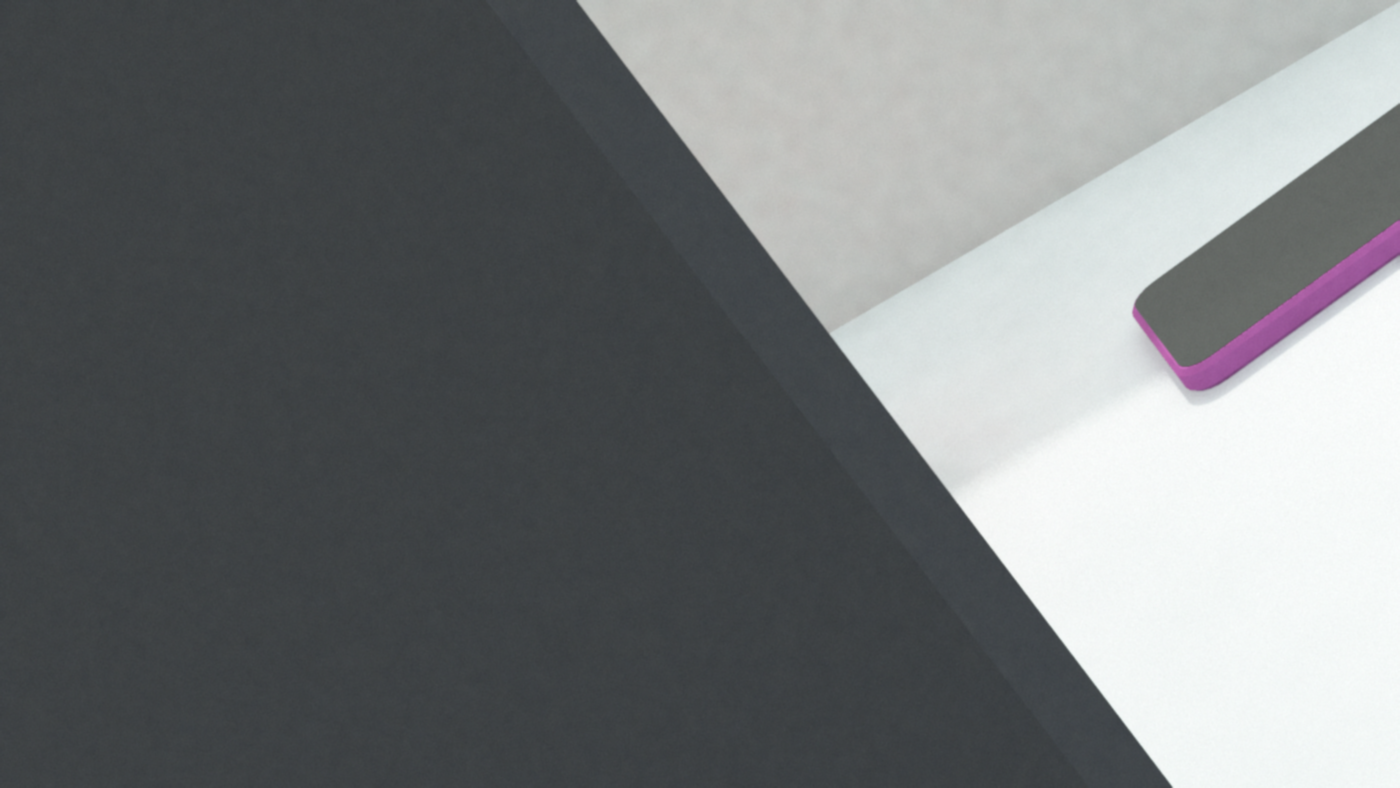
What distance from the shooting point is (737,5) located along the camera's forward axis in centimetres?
136.6

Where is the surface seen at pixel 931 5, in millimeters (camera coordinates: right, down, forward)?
(70, -117, 1358)

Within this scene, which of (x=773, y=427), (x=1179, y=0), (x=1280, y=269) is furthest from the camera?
(x=1179, y=0)

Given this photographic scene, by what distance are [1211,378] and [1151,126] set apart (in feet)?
0.62

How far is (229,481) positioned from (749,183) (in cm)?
72.1

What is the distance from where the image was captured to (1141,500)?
46.00 inches

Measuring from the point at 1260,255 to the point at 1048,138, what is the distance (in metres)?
0.16

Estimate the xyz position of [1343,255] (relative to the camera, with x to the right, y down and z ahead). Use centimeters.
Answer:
(17.0, -3.7, 119.2)

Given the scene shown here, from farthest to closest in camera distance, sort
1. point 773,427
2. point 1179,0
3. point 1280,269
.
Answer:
point 1179,0 → point 1280,269 → point 773,427

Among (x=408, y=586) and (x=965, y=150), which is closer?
(x=408, y=586)

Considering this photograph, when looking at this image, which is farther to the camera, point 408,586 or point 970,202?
point 970,202

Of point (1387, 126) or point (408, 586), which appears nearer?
point (408, 586)

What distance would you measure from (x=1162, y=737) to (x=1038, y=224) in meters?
0.35

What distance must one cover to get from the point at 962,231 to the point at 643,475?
739mm

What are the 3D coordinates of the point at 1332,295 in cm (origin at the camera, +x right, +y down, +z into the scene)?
(16.7, -2.6, 119.1)

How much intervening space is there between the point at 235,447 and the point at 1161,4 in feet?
2.34

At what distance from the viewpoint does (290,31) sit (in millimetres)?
635

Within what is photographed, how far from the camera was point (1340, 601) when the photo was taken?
105.4 centimetres

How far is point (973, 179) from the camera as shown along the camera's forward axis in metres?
1.38

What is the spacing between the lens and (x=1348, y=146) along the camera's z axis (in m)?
1.25

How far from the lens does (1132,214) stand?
52.55 inches

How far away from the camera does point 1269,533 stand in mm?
1106

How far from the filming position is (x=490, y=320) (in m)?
0.65
